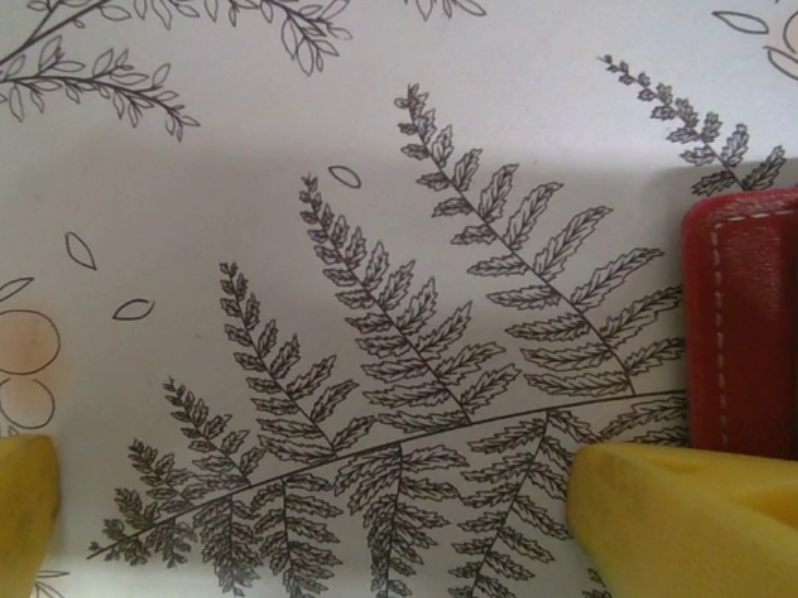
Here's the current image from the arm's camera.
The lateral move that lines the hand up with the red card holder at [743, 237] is 0.052 m to the right.
